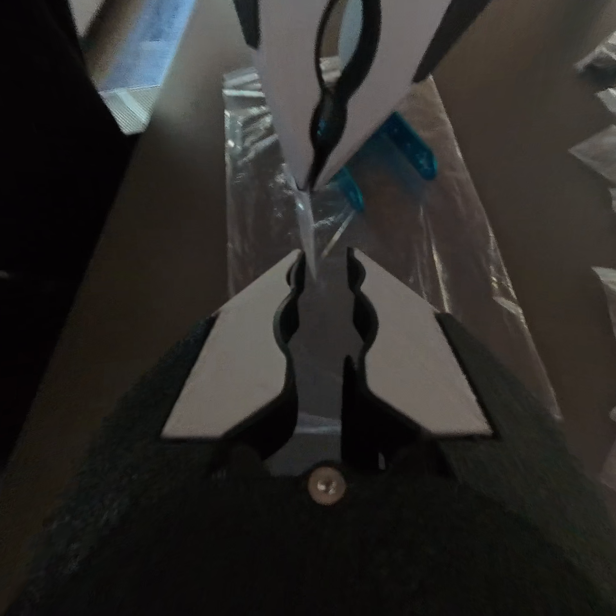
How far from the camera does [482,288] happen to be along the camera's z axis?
18.4 cm

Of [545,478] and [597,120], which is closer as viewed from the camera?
[545,478]

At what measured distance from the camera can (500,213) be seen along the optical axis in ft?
0.65

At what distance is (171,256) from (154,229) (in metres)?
0.03

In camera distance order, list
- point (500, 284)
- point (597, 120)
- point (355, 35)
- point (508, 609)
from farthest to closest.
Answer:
point (597, 120) > point (500, 284) > point (355, 35) > point (508, 609)

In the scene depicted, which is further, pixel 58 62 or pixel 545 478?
pixel 58 62

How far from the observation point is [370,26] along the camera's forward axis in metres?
0.10

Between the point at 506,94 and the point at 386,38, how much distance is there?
202 millimetres

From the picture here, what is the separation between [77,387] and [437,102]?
12.76 inches

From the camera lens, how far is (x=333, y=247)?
209 millimetres

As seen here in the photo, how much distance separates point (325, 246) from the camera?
210 millimetres

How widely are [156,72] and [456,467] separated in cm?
201.0

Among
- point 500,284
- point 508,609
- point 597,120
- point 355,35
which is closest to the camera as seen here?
point 508,609

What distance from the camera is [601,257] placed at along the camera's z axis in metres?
0.18

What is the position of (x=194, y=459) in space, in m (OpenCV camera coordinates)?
(-0.021, 0.028, 0.063)

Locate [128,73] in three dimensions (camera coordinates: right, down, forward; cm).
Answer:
(-87.4, -115.7, 152.7)

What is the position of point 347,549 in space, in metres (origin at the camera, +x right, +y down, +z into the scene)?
(0.006, 0.034, 0.047)

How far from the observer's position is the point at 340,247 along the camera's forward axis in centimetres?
20.8

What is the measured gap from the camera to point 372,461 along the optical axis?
0.548 ft

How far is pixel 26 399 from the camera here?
252 millimetres

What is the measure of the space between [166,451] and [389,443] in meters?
0.05

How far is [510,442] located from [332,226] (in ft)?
0.58

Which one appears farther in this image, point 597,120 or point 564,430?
point 597,120
